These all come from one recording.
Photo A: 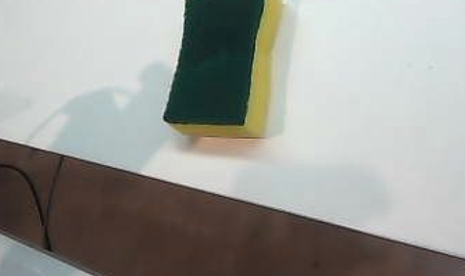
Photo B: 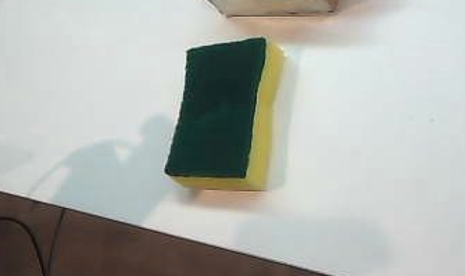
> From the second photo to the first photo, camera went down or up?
down
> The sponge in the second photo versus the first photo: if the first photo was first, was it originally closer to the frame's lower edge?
no
